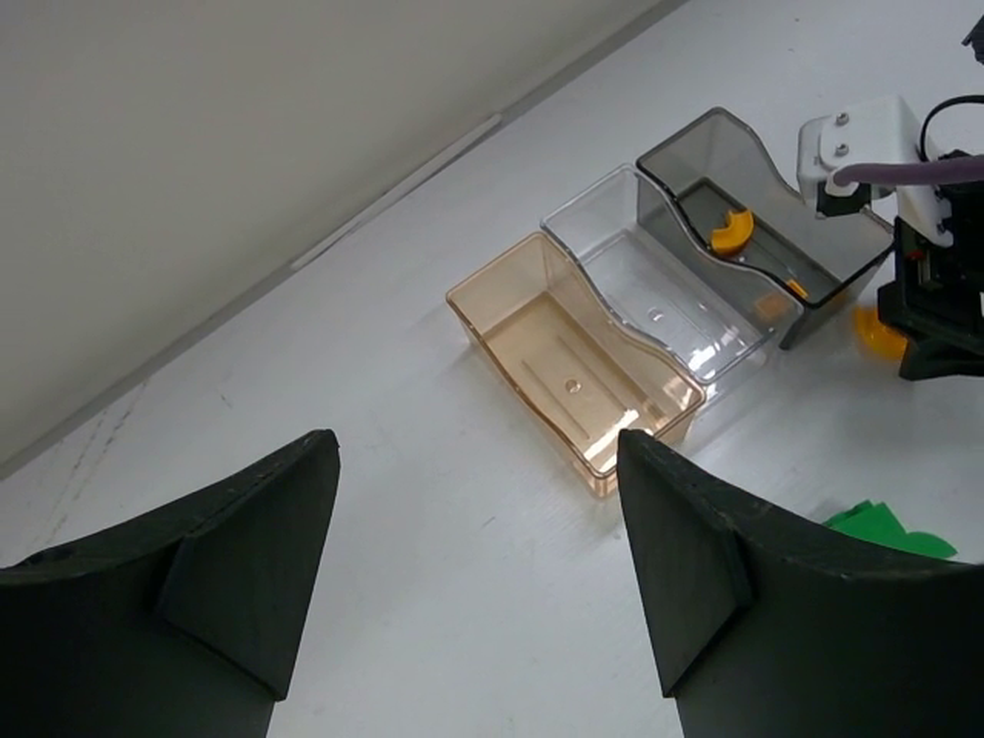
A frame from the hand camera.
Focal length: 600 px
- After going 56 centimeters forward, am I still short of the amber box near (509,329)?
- no
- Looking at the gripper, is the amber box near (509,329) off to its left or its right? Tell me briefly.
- To bring the tool in line with the amber box near (509,329), nudge it right.
